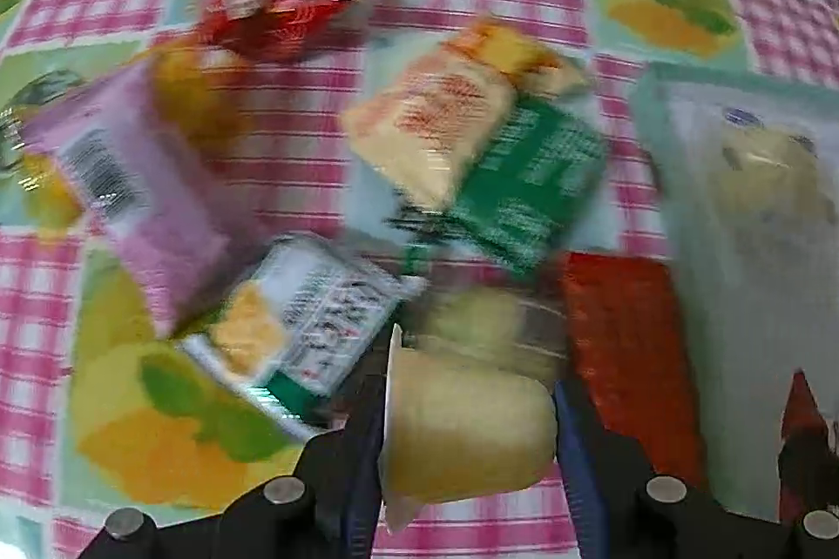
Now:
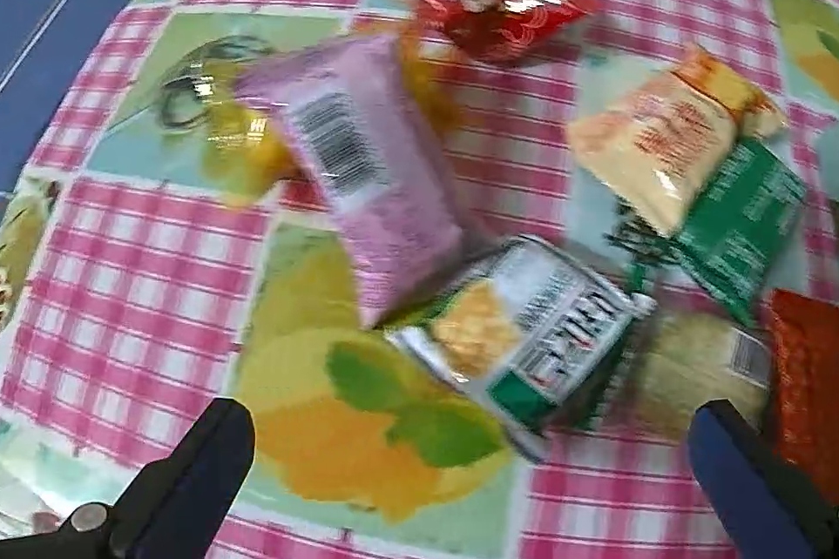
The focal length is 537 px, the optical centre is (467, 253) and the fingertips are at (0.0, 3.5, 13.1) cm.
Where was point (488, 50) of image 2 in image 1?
[263, 52]
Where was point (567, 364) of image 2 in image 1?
[333, 355]
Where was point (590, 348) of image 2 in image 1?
[355, 337]
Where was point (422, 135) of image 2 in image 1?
[179, 154]
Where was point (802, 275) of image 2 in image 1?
[611, 232]
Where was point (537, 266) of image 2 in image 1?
[300, 263]
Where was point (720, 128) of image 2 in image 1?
[495, 95]
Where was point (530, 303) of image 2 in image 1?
[292, 299]
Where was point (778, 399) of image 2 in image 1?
[577, 365]
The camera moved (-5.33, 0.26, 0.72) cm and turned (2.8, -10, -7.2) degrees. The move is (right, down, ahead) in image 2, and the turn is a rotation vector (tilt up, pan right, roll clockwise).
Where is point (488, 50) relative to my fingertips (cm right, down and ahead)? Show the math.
Match in image 1: (263, 52)
Lens distortion: too large to triangulate
Estimated depth ≈ 24.2 cm
Right of the camera ≈ 1.0 cm
Down from the camera ≈ -9.6 cm
From the fingertips = (right, down, depth) - fingertips = (1.0, -9.6, 24.2) - (0.0, 3.5, 13.1) = (1.0, -13.1, 11.1) cm
Between the fingers? no
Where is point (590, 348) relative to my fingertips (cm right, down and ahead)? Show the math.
Match in image 1: (355, 337)
Lens distortion: small
Corrected for the turn = (355, 337) rotated by (-2.8, 10, 7.2) degrees = (438, 353)
Shift in x = 438 - 590 = -152 px
Pixels from centre = 438 - 467 = -29 px
Depth = (focal length × move right - pixels from centre × move ahead) / shift = (537 × (-5.33) - (-29) × 0.72) / (-152) = (-2862.21 - (-20.88)) / (-152) = -2841.33 / (-152) = 18.7 cm
Right of the camera = (x - centre x) × depth / focal length = (590 - 467) × 18.7 / 537 = 4.3 cm
Down from the camera = (y - centre y) × depth / focal length = (348 - 253) × 18.7 / 537 = 3.3 cm
From the fingertips = (right, down, depth) - fingertips = (4.3, 3.3, 18.7) - (0.0, 3.5, 13.1) = (4.3, -0.2, 5.6) cm
Between the fingers? no
